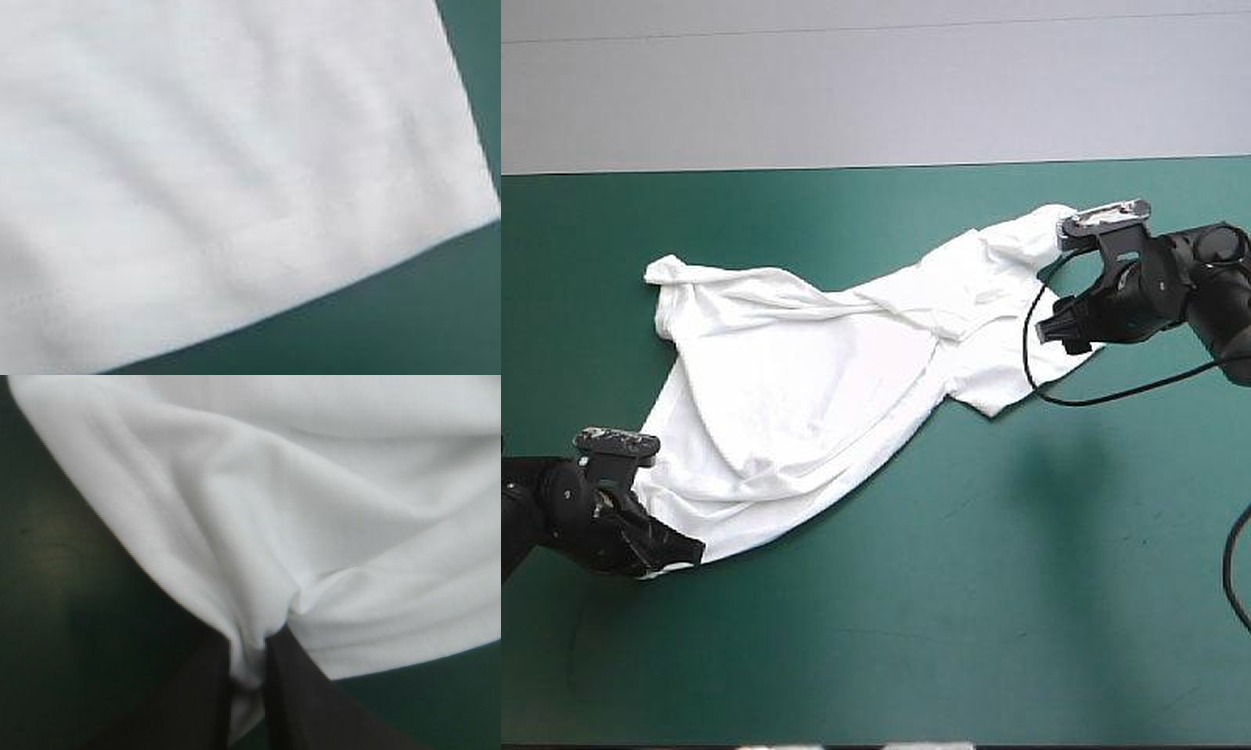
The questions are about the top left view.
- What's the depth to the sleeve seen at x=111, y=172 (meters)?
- ~0.242 m.
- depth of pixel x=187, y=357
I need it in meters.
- ~0.237 m.
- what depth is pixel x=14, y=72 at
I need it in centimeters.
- ~24.6 cm.
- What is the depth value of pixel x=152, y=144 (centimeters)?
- ~24.3 cm.
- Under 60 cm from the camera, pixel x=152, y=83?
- Yep.
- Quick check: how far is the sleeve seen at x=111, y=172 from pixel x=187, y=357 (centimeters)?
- ~5.2 cm.
